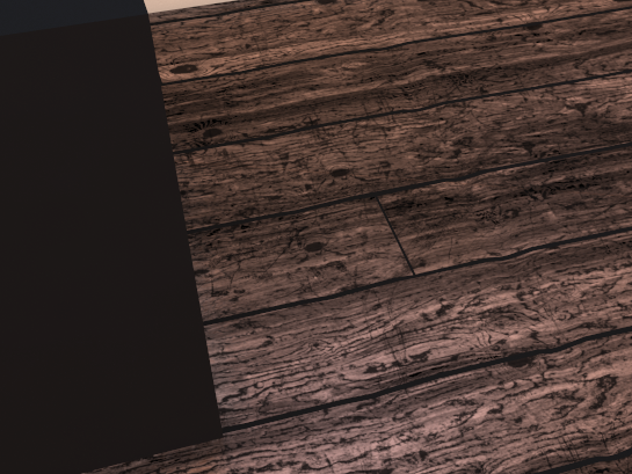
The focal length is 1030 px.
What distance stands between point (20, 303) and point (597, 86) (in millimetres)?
1339

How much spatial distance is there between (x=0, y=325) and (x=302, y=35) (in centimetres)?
119

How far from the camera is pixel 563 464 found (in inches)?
58.7

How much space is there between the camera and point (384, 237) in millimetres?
1779

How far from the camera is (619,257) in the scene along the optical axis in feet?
5.72

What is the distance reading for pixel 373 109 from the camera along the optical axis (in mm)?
2004

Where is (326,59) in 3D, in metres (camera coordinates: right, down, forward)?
(0.02, -0.37, 2.11)

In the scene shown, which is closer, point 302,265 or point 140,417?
point 140,417

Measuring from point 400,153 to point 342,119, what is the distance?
143 mm

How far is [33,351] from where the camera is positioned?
121 centimetres

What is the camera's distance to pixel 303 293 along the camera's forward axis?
5.57 feet

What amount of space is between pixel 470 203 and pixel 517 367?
1.17 ft

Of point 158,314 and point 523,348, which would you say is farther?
point 523,348

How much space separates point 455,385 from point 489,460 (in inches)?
5.3

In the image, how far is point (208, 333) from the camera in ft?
5.40

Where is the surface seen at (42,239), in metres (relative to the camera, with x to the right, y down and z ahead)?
(-0.27, 0.00, 1.05)

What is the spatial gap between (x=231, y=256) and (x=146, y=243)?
0.65 metres

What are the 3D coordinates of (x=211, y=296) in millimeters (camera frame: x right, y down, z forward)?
(-169, 96, 1696)

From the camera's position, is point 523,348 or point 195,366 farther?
point 523,348

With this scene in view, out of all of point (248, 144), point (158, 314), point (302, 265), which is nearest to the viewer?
point (158, 314)

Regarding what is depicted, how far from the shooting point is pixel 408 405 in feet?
5.11

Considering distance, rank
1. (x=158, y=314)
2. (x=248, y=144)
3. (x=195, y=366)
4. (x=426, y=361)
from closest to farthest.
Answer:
(x=158, y=314) → (x=195, y=366) → (x=426, y=361) → (x=248, y=144)

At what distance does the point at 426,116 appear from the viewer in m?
1.99
